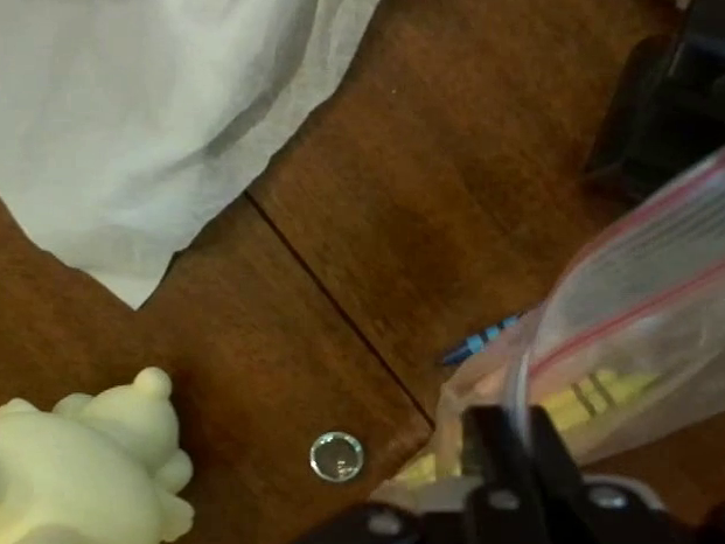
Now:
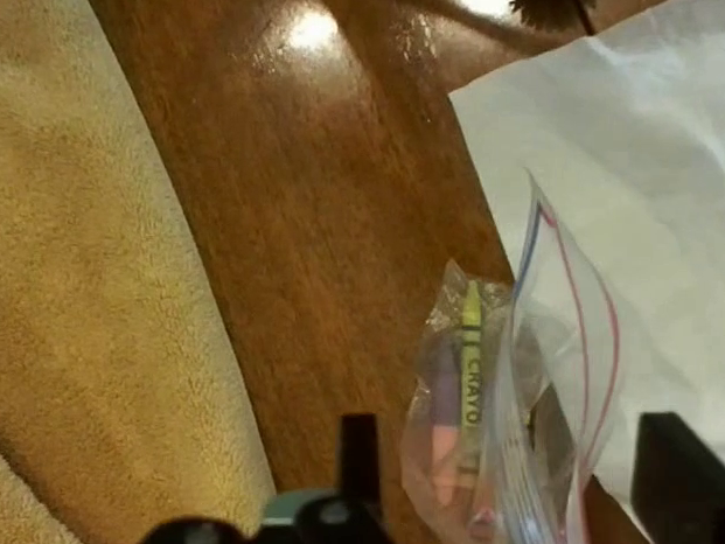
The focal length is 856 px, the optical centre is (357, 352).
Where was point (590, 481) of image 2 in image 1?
[51, 263]
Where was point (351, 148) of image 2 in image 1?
out of view
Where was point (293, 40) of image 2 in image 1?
out of view
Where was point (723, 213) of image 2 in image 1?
out of view
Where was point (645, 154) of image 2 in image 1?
out of view
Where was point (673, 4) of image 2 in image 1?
out of view
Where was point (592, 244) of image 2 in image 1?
out of view
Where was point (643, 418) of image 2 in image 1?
on the gripper
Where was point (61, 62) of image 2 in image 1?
out of view
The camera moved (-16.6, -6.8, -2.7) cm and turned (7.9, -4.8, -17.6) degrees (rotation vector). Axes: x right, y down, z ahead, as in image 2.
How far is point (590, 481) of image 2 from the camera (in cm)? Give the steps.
Match in image 1: (51, 263)
Lens distortion: small
With the camera's turn undone = (51, 263) rotated by (-7.9, 4.8, 17.6) degrees = (153, 306)
Parallax in x = 153 - 590 = -437 px
Pixels from centre = 153 - 357 = -204 px
Depth = (focal length * move right - pixels from centre * move ahead) / parallax = (856 * (-16.6) - (-204) * (-2.7)) / (-437) = (-14209.6 - 550.8) / (-437) = -14760.4 / (-437) = 33.8 cm
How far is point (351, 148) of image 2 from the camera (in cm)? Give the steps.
Match in image 1: out of view, so can't triangulate
Estimated depth ~ 36.4 cm
